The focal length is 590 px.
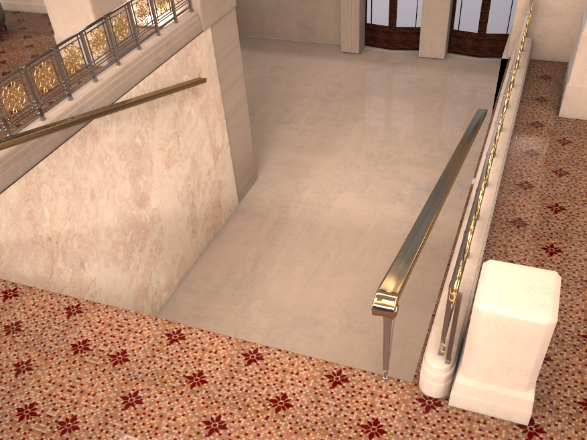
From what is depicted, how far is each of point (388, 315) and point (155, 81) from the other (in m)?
5.45

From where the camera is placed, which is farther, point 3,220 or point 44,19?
point 44,19

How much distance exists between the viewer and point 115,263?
7199 mm

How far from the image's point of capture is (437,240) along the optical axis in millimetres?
9177

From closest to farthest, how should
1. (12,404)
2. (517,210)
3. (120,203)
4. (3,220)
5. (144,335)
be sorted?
(12,404)
(144,335)
(517,210)
(3,220)
(120,203)

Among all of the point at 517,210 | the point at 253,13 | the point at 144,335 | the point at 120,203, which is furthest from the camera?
the point at 253,13

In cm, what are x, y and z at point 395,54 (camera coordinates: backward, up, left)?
(-1491, 398, -249)

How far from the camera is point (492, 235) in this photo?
4.52 metres

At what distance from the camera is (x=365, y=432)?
320 centimetres

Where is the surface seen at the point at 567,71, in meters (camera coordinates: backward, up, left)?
(-5.99, 1.44, -2.70)

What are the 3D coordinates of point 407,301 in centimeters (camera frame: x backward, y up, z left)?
(-815, -113, -159)

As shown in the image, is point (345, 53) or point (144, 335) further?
point (345, 53)

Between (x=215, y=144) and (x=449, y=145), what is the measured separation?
185 inches

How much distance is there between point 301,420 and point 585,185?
3.24m

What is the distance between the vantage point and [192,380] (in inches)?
141

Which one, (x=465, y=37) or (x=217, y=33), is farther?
(x=465, y=37)

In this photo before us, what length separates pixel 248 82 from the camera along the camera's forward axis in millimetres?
14188

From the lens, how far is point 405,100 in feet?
42.5

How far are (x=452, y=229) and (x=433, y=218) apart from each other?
224 inches

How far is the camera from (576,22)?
6.61 metres

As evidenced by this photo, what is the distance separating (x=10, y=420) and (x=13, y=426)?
2.4 inches

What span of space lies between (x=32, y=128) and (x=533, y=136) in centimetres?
477

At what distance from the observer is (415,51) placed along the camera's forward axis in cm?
1497
